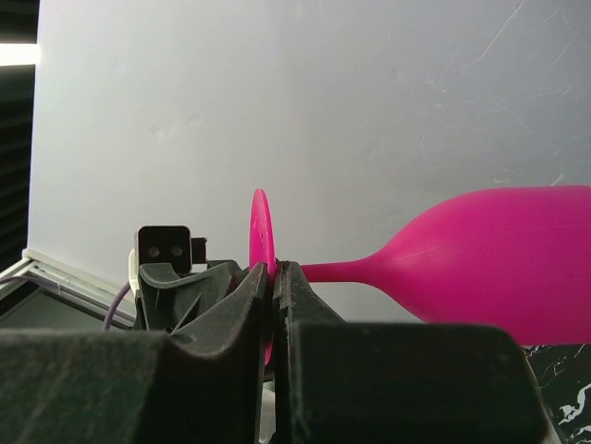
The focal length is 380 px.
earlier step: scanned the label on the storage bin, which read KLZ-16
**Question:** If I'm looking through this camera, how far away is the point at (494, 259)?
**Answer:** 154 millimetres.

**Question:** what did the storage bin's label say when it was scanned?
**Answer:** the storage bin's label read KLZ-16.

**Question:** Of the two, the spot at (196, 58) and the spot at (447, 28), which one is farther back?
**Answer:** The spot at (196, 58).

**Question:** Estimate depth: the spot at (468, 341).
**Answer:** 33 millimetres.

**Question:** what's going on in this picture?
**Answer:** a dark gripper is holding a bright pink goblet-like object on its side by the stem, in front of a plain grey panel.

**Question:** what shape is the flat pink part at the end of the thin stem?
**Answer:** a thin round disc

